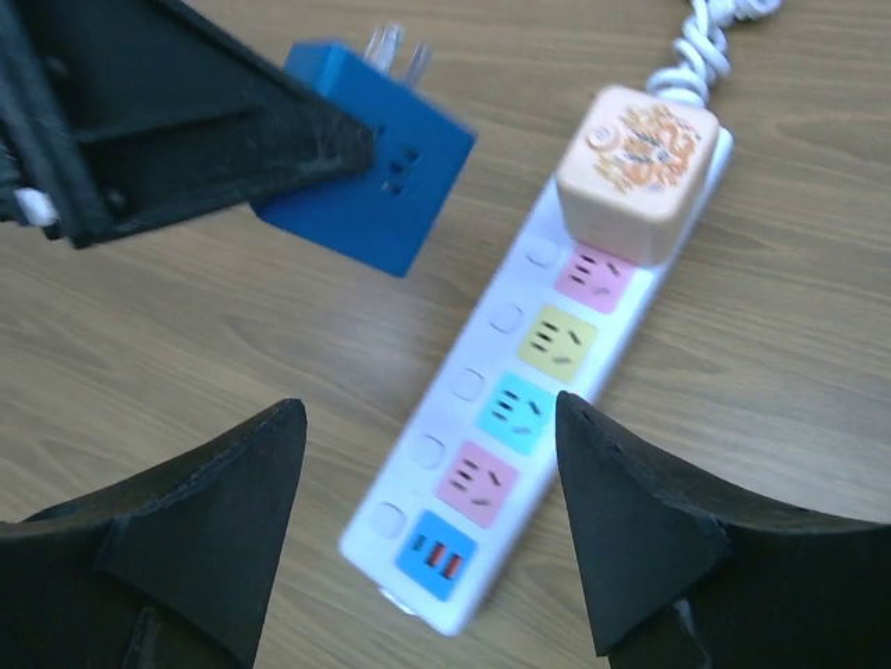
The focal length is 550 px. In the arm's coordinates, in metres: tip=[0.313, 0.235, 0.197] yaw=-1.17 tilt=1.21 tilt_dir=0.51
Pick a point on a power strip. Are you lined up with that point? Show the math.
Power strip: at (487, 420)
Going straight down, the gripper lands at: (521, 460)
Offset right in the picture ≈ -0.017 m
Offset up in the picture ≈ 0.021 m
Picture right, in the arm's axes = (cos(yaw), sin(yaw)) = (cos(-1.17), sin(-1.17)) = (0.390, -0.921)
Picture up, in the arm's axes = (-sin(yaw), cos(yaw)) = (0.921, 0.390)
Move = offset right * picture right + offset up * picture up = -0.017 * (0.390, -0.921) + 0.021 * (0.921, 0.390) = (0.013, 0.024) m
New position = tip + move = (0.313, 0.235) + (0.013, 0.024) = (0.326, 0.259) m
Length of the move = sqrt(0.013^2 + 0.024^2) = 0.027 m
Lined up (within 0.02 m)? 0.027 >= 0.02, so no
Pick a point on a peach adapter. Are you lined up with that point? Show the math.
Peach adapter: at (643, 155)
Going straight down, the gripper lands at: (521, 460)
Offset right in the picture ≈ 0.071 m
Offset up in the picture ≈ 0.120 m
Picture right, in the arm's axes = (cos(yaw), sin(yaw)) = (cos(-1.17), sin(-1.17)) = (0.390, -0.921)
Picture up, in the arm's axes = (-sin(yaw), cos(yaw)) = (0.921, 0.390)
Move = offset right * picture right + offset up * picture up = 0.071 * (0.390, -0.921) + 0.120 * (0.921, 0.390) = (0.138, -0.019) m
New position = tip + move = (0.313, 0.235) + (0.138, -0.019) = (0.451, 0.216) m
Length of the move = sqrt(0.138^2 + (-0.019)^2) = 0.139 m
Lined up (within 0.02 m)? 0.139 >= 0.02, so no
